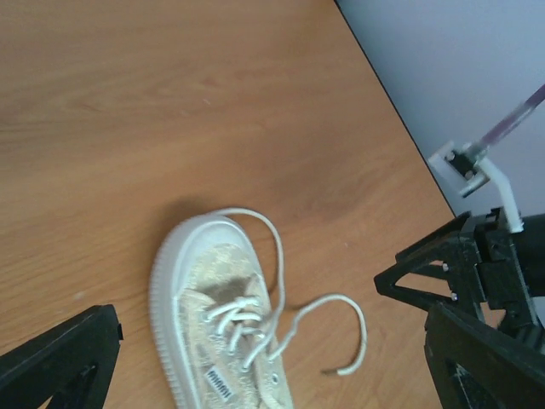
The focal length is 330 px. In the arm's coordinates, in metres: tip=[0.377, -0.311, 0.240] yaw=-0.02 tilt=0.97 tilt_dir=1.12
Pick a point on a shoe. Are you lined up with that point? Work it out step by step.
Shoe: at (215, 319)
Going straight down, the gripper lands at: (129, 342)
Gap right in the image: about 0.054 m
Gap up in the image: about 0.016 m
Image right, in the arm's axes = (cos(yaw), sin(yaw)) = (cos(-0.02), sin(-0.02)) = (1.000, -0.020)
Image up, in the arm's axes = (-sin(yaw), cos(yaw)) = (0.020, 1.000)
Move = gap right * image right + gap up * image up = 0.054 * (1.000, -0.020) + 0.016 * (0.020, 1.000) = (0.054, 0.015) m
Goal = tip + move = (0.377, -0.311) + (0.054, 0.015) = (0.431, -0.296) m
Distance to move = sqrt(0.054^2 + 0.015^2) = 0.056 m
Lined up (within 0.02 m)? 0.056 >= 0.02, so no
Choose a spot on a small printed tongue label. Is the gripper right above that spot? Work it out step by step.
Small printed tongue label: at (215, 377)
Going straight down, the gripper lands at: (129, 342)
Gap right in the image: about 0.054 m
Gap up in the image: about -0.024 m
Image right, in the arm's axes = (cos(yaw), sin(yaw)) = (cos(-0.02), sin(-0.02)) = (1.000, -0.020)
Image up, in the arm's axes = (-sin(yaw), cos(yaw)) = (0.020, 1.000)
Move = gap right * image right + gap up * image up = 0.054 * (1.000, -0.020) + (-0.024) * (0.020, 1.000) = (0.054, -0.025) m
Goal = tip + move = (0.377, -0.311) + (0.054, -0.025) = (0.431, -0.336) m
Distance to move = sqrt(0.054^2 + (-0.025)^2) = 0.060 m
Lined up (within 0.02 m)? 0.060 >= 0.02, so no
